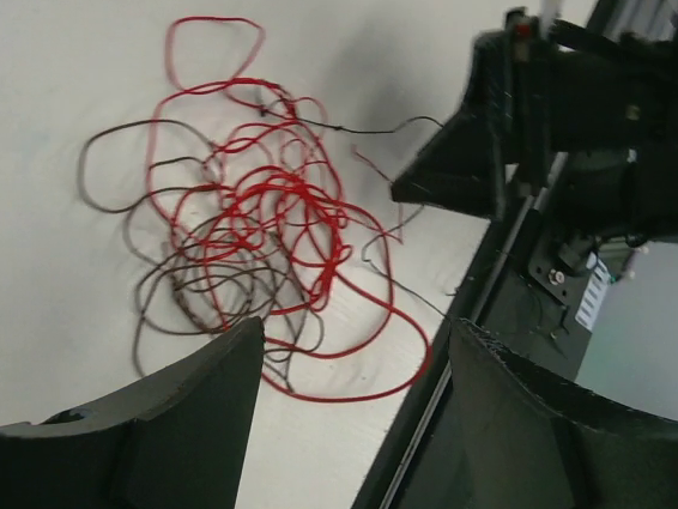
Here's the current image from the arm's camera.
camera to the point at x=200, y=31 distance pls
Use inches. 12.7
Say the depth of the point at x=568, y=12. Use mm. 480
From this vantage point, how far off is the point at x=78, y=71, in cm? 28.9
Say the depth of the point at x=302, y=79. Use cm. 35.0
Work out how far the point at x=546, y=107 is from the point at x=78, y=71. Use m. 0.270
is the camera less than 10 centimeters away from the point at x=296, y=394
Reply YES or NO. NO.
